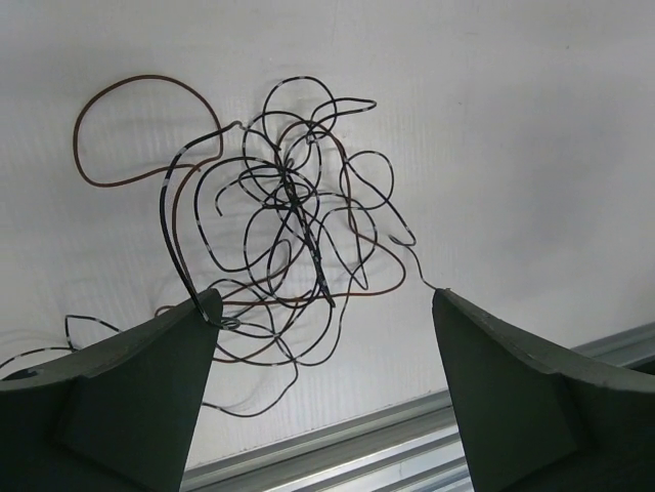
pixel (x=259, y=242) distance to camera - 0.247 metres.
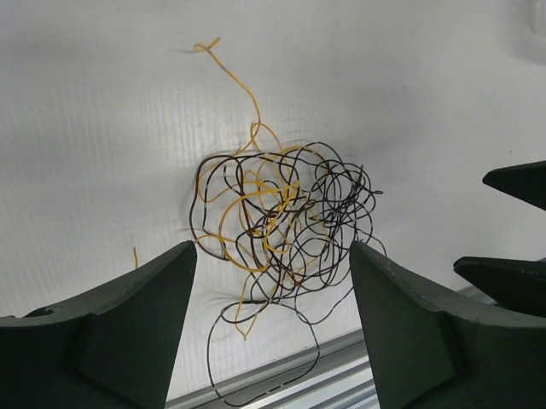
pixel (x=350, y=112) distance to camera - 0.296 metres.
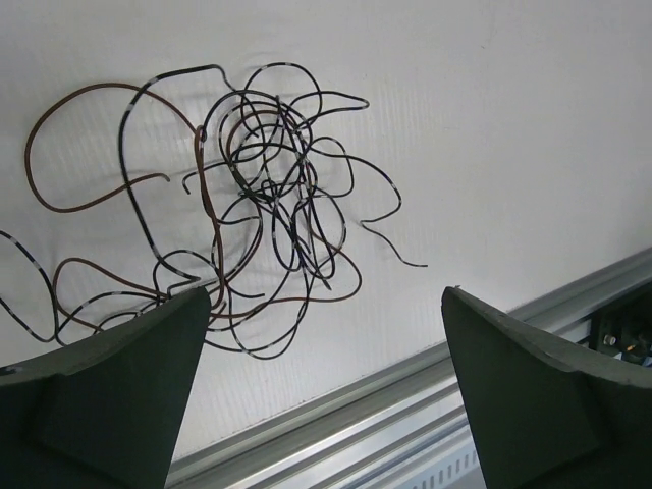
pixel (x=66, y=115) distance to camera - 0.182 metres.
